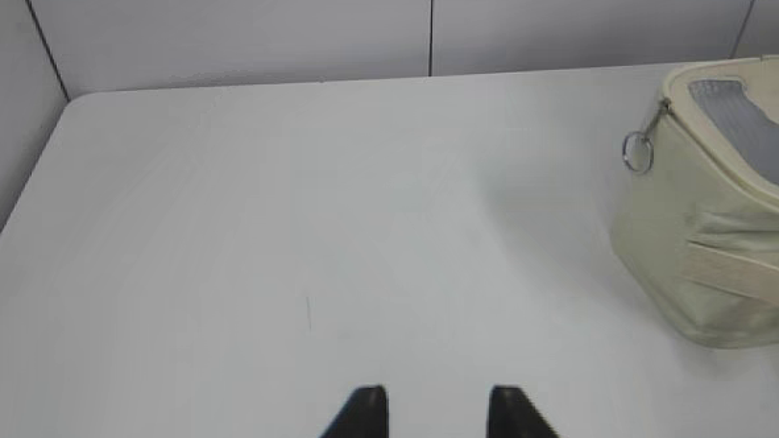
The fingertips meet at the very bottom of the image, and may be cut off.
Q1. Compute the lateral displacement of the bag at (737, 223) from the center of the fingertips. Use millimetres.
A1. Roughly 173 mm right for the bag at (737, 223).

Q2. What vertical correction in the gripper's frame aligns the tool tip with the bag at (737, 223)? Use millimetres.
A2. The gripper should go 43 mm down.

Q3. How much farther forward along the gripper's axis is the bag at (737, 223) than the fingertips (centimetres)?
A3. About 24.8 cm.

